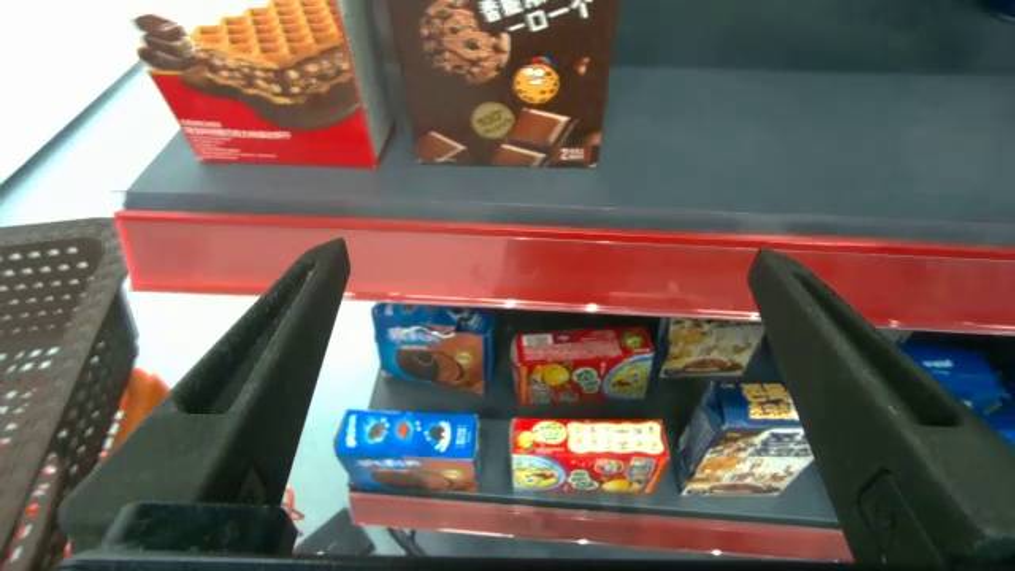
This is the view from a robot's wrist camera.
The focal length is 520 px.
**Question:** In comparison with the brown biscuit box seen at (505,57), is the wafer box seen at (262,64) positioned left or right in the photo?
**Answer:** Left

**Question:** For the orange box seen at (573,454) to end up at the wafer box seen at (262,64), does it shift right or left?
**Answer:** Left

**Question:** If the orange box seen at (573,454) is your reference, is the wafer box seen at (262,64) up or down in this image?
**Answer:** Up

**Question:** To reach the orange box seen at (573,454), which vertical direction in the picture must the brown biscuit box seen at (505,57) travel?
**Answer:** Down

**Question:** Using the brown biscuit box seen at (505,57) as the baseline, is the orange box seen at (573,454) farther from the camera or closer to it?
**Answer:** Farther

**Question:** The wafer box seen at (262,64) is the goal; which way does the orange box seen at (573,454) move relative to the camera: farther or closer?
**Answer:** Closer

